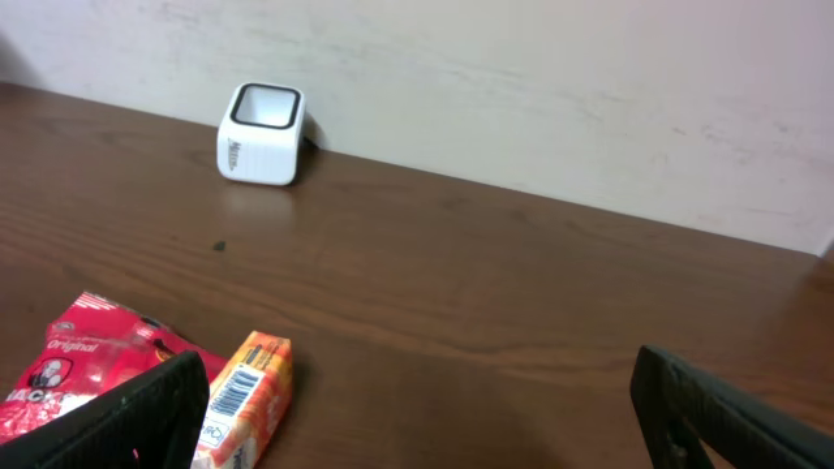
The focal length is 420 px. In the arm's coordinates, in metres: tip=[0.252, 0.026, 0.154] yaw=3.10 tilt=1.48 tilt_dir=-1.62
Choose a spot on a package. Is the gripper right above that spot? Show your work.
Package: at (253, 383)
Where the gripper would land: below the picture
Gap right in the picture ≈ -0.066 m
Gap up in the picture ≈ 0.081 m
Picture right, in the arm's axes = (cos(yaw), sin(yaw)) = (cos(3.10), sin(3.10)) = (-0.999, 0.042)
Picture up, in the arm's axes = (-sin(yaw), cos(yaw)) = (-0.042, -0.999)
Move = gap right · picture right + gap up · picture up = -0.066 · (-0.999, 0.042) + 0.081 · (-0.042, -0.999) = (0.063, -0.084) m
Target = tip + move = (0.252, 0.026) + (0.063, -0.084) = (0.315, -0.058) m
Length of the move = √(0.063² + (-0.084)²) = 0.105 m
Lined up (within 0.02 m)? 0.105 ≥ 0.02, so no
